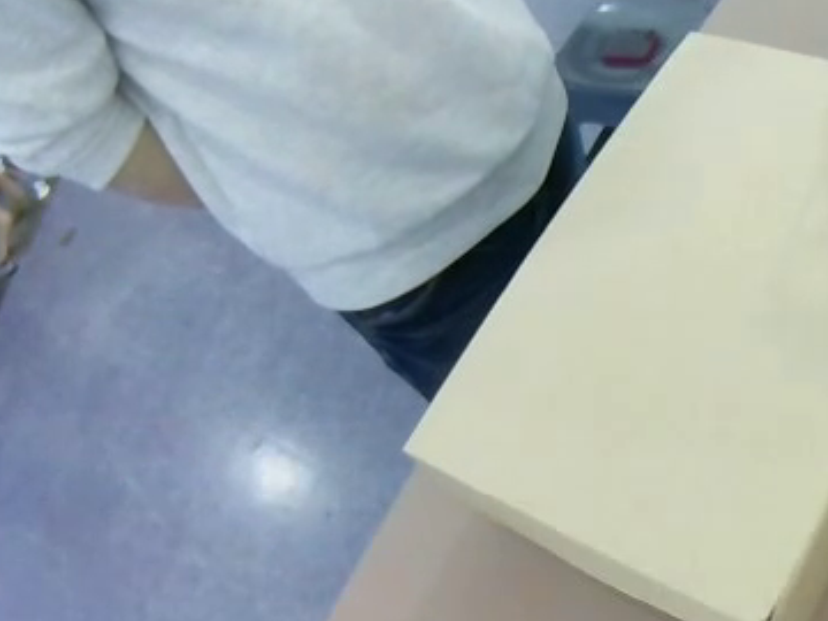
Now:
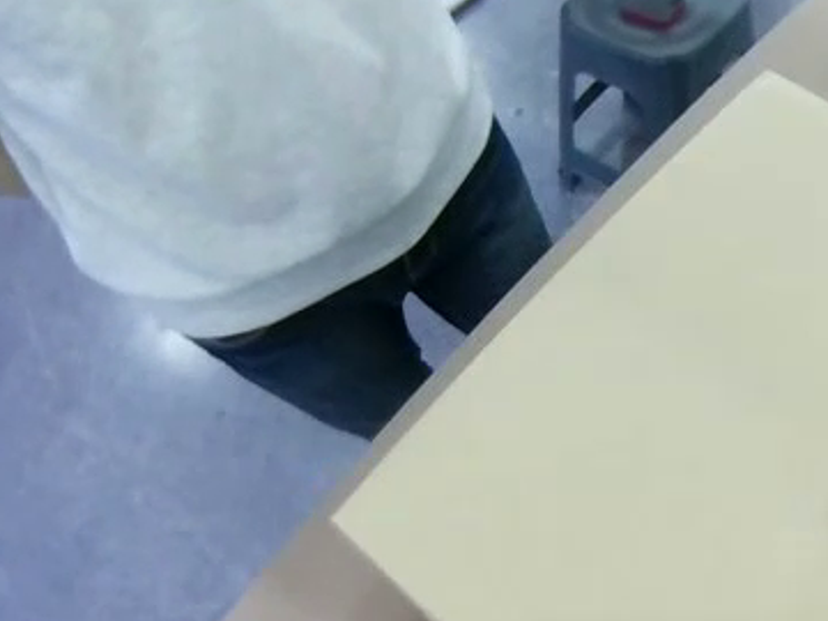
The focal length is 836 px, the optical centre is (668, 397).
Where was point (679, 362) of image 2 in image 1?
[665, 256]
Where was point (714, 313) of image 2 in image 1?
[685, 214]
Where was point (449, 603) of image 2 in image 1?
[513, 482]
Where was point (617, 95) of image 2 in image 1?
hidden
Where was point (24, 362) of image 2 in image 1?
[129, 510]
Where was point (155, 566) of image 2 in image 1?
out of view
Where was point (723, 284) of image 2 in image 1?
[689, 191]
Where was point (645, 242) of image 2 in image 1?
[621, 178]
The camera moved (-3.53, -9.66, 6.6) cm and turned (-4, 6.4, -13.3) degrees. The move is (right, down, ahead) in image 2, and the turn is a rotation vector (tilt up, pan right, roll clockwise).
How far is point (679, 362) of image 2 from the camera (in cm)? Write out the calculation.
In image 1: (665, 256)
Lens distortion: small
Without the rotation = (665, 256) rotated by (4, -6.4, 13.3) degrees = (611, 187)
Shift in y = 187 - 362 = -175 px
Pixels from centre = 187 - 397 = -210 px
Depth = (focal length × move down - pixels from centre × move ahead) / shift = (836 × (-9.66) - (-210) × 6.6) / (-175) = (-8075.76 - (-1386)) / (-175) = -6689.76 / (-175) = 38.2 cm
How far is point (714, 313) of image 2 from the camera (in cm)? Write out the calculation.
In image 1: (685, 214)
Lens distortion: small
Without the rotation = (685, 214) rotated by (4, -6.4, 13.3) degrees = (641, 150)
Shift in y = 150 - 313 = -163 px
Pixels from centre = 150 - 397 = -247 px
Depth = (focal length × move down - pixels from centre × move ahead) / shift = (836 × (-9.66) - (-247) × 6.6) / (-163) = (-8075.76 - (-1630.2)) / (-163) = -6445.56 / (-163) = 39.5 cm
